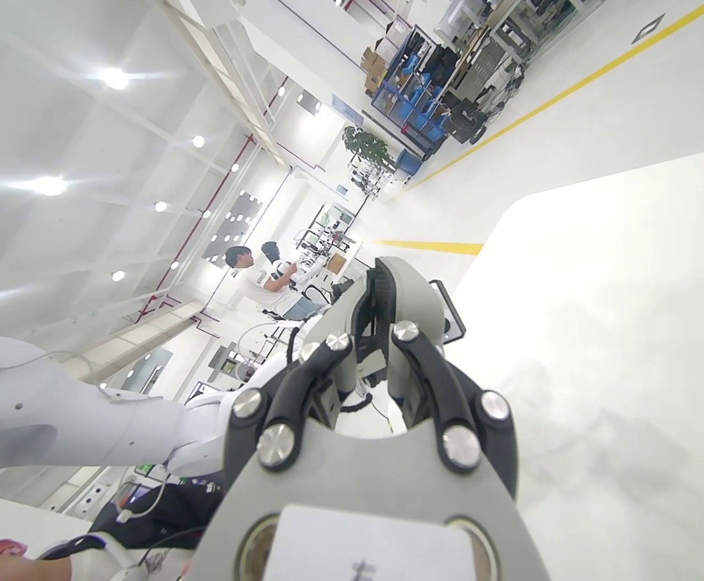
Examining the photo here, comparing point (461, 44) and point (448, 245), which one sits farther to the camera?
point (461, 44)

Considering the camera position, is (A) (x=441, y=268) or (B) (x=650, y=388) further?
(A) (x=441, y=268)

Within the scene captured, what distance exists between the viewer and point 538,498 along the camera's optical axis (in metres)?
0.257

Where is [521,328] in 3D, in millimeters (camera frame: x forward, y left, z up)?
(385, -234, -89)

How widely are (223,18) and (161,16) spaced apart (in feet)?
2.877

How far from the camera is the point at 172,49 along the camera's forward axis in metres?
3.734

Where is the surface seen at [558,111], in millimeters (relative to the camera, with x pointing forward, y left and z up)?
(1979, -1496, 1289)

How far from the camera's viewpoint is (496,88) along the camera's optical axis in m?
3.458

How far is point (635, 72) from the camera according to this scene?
4.836ft

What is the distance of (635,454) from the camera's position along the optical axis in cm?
21.7

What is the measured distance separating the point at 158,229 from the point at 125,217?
0.794 meters

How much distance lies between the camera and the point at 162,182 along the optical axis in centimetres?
463.4

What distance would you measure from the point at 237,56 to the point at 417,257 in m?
5.019

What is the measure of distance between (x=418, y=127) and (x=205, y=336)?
261.58 inches

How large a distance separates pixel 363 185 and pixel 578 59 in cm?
477.8

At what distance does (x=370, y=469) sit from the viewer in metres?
0.056

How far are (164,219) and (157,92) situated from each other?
2346 mm

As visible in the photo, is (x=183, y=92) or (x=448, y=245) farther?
(x=183, y=92)

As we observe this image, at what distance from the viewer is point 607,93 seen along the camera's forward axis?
160.6cm

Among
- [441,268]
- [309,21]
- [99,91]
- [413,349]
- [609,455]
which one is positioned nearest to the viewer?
[413,349]

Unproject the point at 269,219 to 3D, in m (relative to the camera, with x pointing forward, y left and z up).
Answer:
(6.455, 2.732, 1.386)

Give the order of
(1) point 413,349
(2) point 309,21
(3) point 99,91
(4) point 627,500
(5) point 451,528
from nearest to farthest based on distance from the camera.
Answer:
(5) point 451,528 < (1) point 413,349 < (4) point 627,500 < (3) point 99,91 < (2) point 309,21

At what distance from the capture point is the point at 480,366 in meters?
0.410
